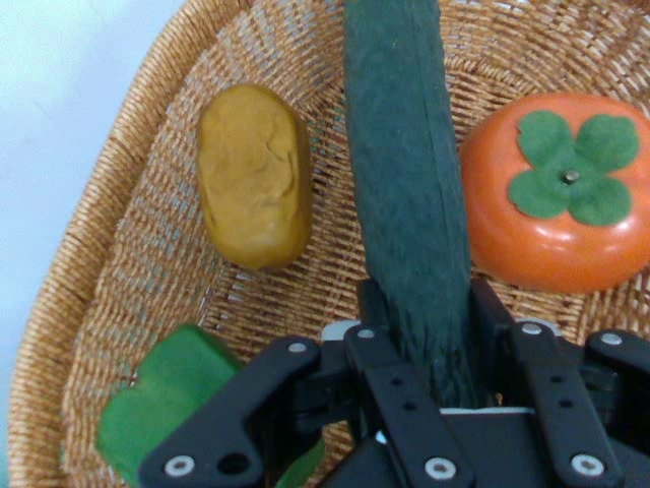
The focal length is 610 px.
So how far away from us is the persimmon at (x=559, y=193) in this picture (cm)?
It's about 23.7 centimeters away.
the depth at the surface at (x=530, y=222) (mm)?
Roughly 235 millimeters from the viewpoint.
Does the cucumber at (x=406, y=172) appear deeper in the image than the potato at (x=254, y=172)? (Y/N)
N.
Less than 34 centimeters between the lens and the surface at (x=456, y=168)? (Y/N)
Y.
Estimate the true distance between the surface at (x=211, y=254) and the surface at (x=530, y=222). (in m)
Just about 0.158 meters.
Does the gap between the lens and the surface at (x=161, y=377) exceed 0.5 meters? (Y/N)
N.
